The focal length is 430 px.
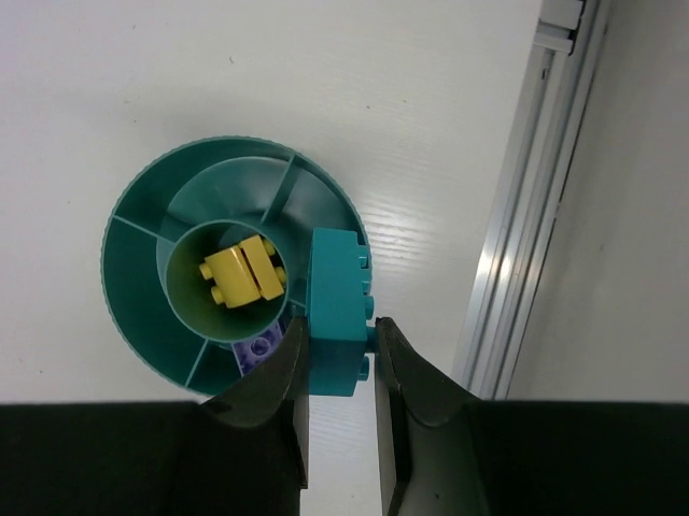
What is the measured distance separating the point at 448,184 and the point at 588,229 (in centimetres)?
10.8

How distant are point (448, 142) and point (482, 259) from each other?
9.8 centimetres

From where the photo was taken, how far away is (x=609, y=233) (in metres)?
0.290

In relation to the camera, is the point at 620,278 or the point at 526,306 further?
the point at 526,306

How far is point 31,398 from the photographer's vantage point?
0.334m

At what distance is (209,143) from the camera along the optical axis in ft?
0.777

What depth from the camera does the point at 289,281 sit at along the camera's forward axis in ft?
0.690

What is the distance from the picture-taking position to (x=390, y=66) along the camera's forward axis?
311 mm

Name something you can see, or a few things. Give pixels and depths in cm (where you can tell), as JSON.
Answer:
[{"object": "yellow brick", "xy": [245, 276], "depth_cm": 21.2}, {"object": "teal tub", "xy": [127, 282], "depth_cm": 24.2}, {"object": "purple brick", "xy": [262, 350]}]

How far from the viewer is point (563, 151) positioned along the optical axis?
0.342 m

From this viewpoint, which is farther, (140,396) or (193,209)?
(140,396)

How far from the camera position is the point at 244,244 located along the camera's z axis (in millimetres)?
210

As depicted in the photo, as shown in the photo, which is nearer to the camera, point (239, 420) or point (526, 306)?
point (239, 420)

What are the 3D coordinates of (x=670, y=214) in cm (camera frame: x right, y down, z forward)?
(18.9, -2.9, 24.9)

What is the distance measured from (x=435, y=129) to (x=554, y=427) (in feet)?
1.024

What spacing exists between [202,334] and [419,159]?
0.666ft

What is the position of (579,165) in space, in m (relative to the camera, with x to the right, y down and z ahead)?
(0.181, -0.078, 0.334)

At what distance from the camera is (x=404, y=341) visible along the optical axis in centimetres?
11.2
